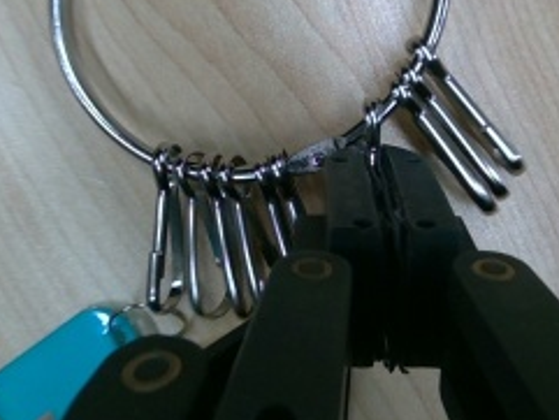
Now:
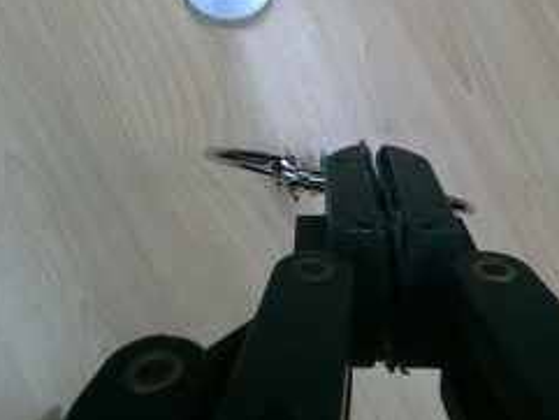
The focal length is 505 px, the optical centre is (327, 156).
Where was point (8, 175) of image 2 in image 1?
out of view
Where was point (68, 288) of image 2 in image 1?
out of view
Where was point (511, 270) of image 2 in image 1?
on the gripper
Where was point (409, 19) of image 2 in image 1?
out of view
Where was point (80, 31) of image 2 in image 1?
out of view
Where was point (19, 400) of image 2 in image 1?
out of view
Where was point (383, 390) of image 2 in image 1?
out of view
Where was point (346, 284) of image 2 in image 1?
on the gripper
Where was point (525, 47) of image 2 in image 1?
out of view
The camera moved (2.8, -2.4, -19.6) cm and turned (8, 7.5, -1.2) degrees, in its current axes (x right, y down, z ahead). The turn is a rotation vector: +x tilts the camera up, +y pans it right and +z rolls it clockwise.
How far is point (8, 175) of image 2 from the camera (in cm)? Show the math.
Same point in image 1: out of view, so can't triangulate
Depth by eye ≈ 29.4 cm
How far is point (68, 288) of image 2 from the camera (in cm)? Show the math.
Same point in image 1: out of view, so can't triangulate
Depth by eye ≈ 29.5 cm
